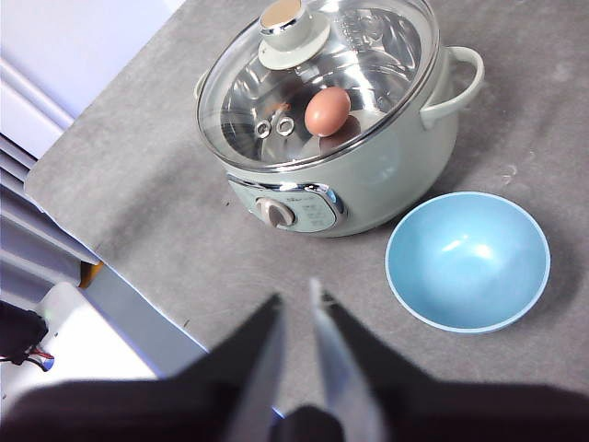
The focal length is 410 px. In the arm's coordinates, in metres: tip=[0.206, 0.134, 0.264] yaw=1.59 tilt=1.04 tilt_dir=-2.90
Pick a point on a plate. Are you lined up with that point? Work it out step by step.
Plate: at (468, 261)
Where the gripper would land if lowered vertically: (410, 433)
Error right in the picture ≈ 0.073 m
Error up in the picture ≈ 0.130 m
Picture right, in the arm's axes = (cos(yaw), sin(yaw)) = (cos(1.59), sin(1.59)) = (-0.019, 1.000)
Picture up, in the arm's axes = (-sin(yaw), cos(yaw)) = (-1.000, -0.019)
Move = error right × picture right + error up × picture up = 0.073 × (-0.019, 1.000) + 0.130 × (-1.000, -0.019) = (-0.131, 0.071) m
Target = tip + move = (0.206, 0.134) + (-0.131, 0.071) = (0.075, 0.205) m
Length of the move = √((-0.131)² + 0.071²) = 0.149 m
Lined up (within 0.02 m)? 0.149 ≥ 0.02, so no
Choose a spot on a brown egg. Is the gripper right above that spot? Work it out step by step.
Brown egg: at (329, 110)
Where the gripper would land if lowered vertically: (410, 433)
Error right in the picture ≈ -0.027 m
Error up in the picture ≈ 0.283 m
Picture right, in the arm's axes = (cos(yaw), sin(yaw)) = (cos(1.59), sin(1.59)) = (-0.019, 1.000)
Picture up, in the arm's axes = (-sin(yaw), cos(yaw)) = (-1.000, -0.019)
Move = error right × picture right + error up × picture up = -0.027 × (-0.019, 1.000) + 0.283 × (-1.000, -0.019) = (-0.282, -0.032) m
Target = tip + move = (0.206, 0.134) + (-0.282, -0.032) = (-0.076, 0.102) m
Length of the move = √((-0.282)² + (-0.032)²) = 0.284 m
Lined up (within 0.02 m)? 0.284 ≥ 0.02, so no
